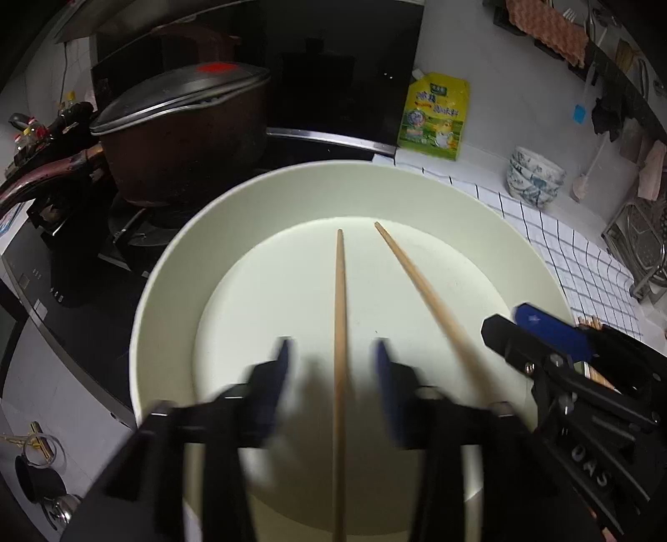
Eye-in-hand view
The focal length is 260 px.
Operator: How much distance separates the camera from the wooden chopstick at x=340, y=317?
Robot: ~7.0 in.
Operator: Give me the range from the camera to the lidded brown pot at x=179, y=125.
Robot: ~5.4 in.
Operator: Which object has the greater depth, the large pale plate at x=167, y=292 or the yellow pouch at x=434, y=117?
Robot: The yellow pouch.
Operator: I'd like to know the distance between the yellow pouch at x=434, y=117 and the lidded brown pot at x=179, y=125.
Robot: ~17.1 in.
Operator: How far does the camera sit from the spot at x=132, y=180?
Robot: ~6.3 in.
